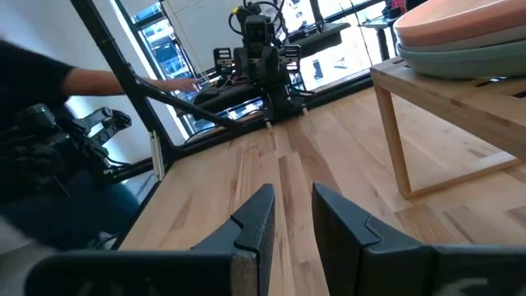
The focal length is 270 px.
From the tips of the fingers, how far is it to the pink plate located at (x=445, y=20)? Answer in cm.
Approximately 13.6cm.
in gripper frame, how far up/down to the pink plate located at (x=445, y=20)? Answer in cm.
7.1cm up.
